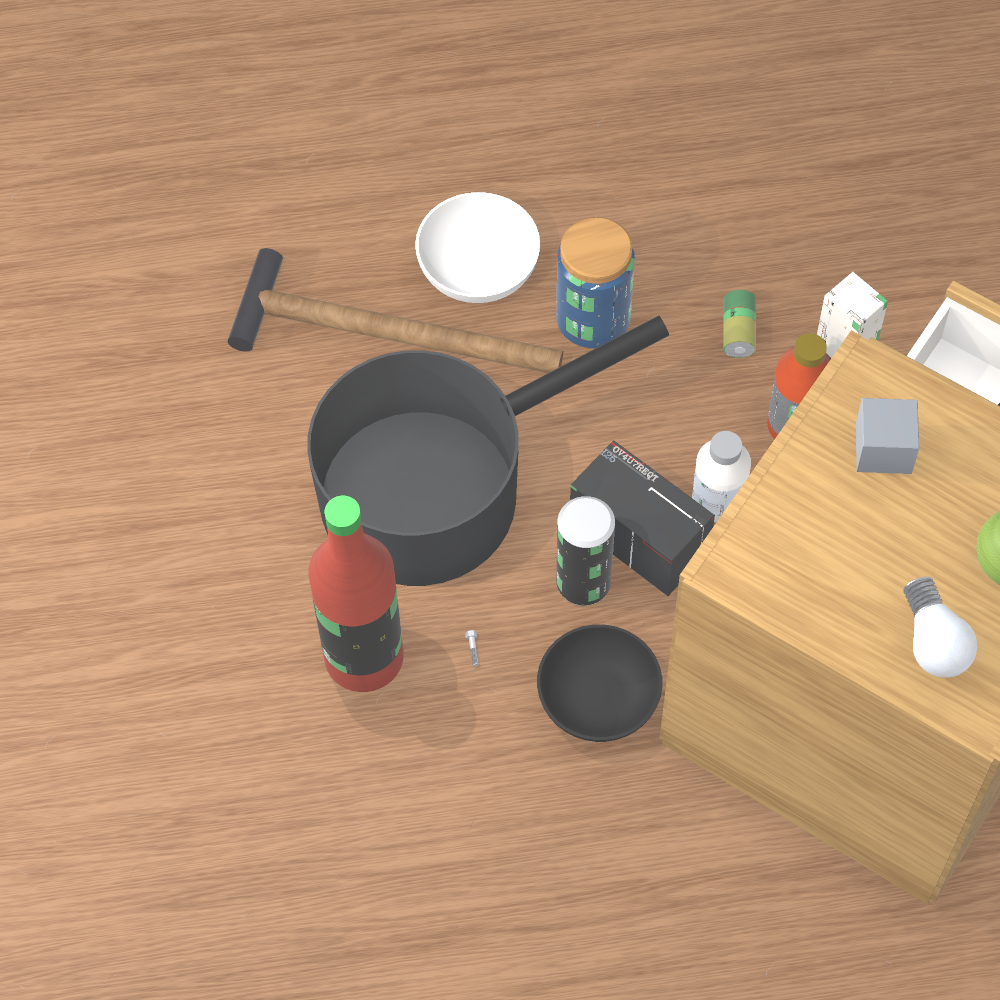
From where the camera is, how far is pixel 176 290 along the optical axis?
2.53 meters

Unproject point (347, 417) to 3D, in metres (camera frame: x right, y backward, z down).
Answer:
(-0.150, -2.407, -0.081)

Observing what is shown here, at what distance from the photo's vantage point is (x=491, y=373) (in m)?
2.48

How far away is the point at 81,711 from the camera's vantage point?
2314 mm

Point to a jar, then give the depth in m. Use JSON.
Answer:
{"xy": [594, 282], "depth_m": 2.381}

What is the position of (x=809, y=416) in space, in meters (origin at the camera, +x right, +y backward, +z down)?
(0.259, -2.050, -0.070)

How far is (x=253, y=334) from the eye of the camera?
8.140ft

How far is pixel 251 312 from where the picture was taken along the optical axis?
2.49 m

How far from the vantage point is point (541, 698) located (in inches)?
89.63

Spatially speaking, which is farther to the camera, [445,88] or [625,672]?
[445,88]

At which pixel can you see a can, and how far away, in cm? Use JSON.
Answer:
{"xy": [585, 550], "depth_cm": 224.8}

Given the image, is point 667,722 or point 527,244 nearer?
point 667,722

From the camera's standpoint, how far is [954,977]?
7.173ft

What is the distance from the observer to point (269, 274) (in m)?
2.51

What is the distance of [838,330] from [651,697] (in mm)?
392

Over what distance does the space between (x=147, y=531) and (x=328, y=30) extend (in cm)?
63.3

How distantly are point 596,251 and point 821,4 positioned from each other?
0.50 m

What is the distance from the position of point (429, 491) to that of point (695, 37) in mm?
627

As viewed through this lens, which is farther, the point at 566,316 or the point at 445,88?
the point at 445,88
